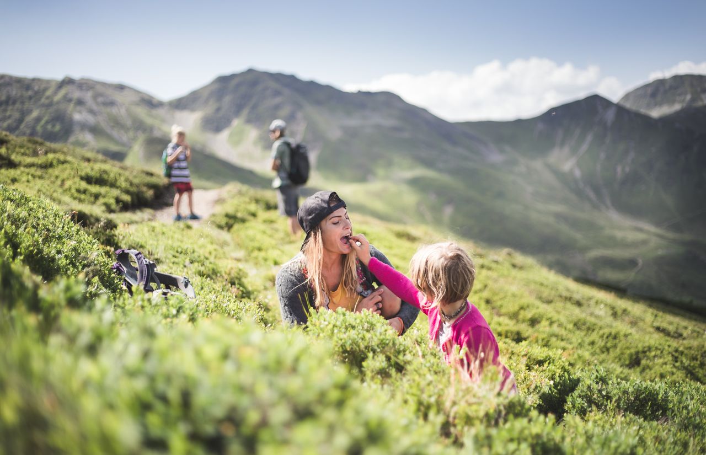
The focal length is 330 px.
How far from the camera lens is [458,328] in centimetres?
374

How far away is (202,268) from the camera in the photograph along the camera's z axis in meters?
6.28

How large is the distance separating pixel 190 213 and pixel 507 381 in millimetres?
12295

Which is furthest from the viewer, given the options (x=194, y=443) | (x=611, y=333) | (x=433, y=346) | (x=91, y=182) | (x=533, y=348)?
(x=91, y=182)

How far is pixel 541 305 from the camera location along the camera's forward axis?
34.7 feet

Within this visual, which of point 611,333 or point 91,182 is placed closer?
point 611,333

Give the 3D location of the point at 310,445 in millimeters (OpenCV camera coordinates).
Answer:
(-164, 839, 1284)

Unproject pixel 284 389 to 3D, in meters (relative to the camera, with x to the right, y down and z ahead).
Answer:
(-0.30, 0.71, 1.47)

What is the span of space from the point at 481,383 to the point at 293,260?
296 centimetres

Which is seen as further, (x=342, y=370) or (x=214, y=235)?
(x=214, y=235)

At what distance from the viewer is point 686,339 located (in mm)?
11453

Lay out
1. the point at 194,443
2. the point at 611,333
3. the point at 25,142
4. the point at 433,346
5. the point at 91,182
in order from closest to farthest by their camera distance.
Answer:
the point at 194,443 < the point at 433,346 < the point at 611,333 < the point at 91,182 < the point at 25,142

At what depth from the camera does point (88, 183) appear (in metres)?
11.6

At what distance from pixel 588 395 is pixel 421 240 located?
1429 centimetres

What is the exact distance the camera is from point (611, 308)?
13625 millimetres

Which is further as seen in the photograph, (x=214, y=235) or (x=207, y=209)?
(x=207, y=209)

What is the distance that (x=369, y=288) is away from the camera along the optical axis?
513cm

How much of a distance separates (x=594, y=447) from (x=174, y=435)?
285 centimetres

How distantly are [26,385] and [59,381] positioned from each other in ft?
0.35

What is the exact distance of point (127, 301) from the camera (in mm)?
2967

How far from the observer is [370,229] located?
15719 millimetres

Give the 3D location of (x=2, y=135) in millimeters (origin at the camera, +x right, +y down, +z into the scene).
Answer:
(-14079, -3700, 13422)

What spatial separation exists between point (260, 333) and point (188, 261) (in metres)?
5.31
